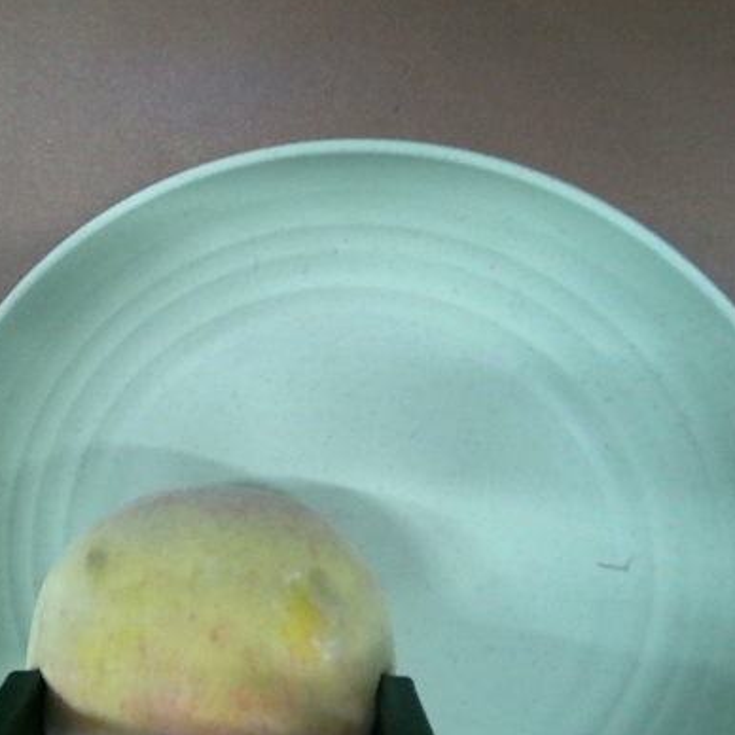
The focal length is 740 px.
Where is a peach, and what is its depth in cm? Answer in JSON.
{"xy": [211, 645], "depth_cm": 13.7}
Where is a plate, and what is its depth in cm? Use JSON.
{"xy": [413, 336], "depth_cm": 18.5}
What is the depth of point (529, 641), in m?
0.197
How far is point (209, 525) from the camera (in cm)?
15.1
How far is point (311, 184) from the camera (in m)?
0.166
